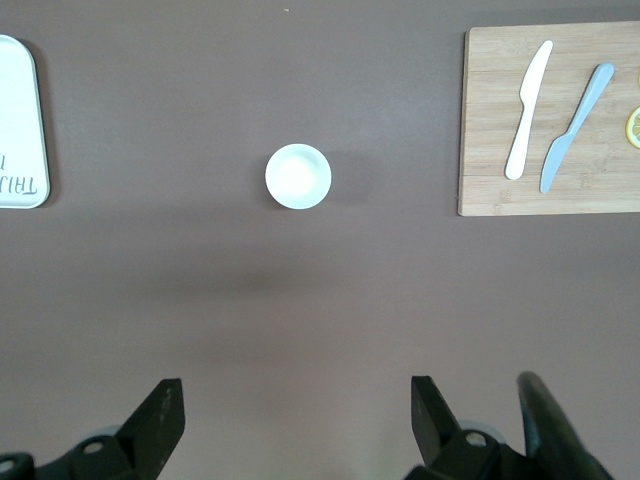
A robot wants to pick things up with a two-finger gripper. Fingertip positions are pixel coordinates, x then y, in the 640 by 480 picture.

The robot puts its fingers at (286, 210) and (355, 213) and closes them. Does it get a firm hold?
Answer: No

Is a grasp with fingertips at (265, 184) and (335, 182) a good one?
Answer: Yes

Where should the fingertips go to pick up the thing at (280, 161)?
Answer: [[301, 139], [301, 210]]

